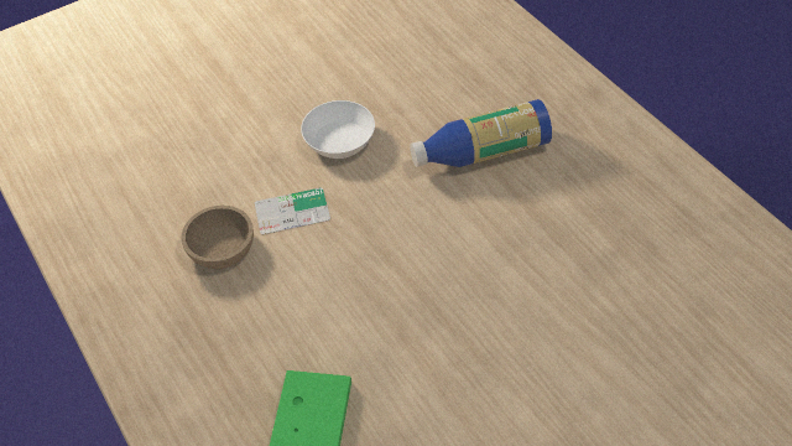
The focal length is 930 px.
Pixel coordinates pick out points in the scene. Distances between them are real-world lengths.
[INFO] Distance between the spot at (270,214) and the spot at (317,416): 0.288 m
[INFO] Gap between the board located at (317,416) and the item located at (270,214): 0.199 m
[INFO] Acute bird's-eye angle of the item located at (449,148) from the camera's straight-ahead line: 75°
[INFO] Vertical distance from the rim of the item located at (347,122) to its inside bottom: 0.024 m
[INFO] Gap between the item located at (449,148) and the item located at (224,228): 0.213 m
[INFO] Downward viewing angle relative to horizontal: 51°
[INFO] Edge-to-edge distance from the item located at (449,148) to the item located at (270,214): 0.117 m
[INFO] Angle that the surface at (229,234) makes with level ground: 0°
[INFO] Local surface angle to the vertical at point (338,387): 90°
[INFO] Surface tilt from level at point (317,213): 0°
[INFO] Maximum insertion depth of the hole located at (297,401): 0.004 m
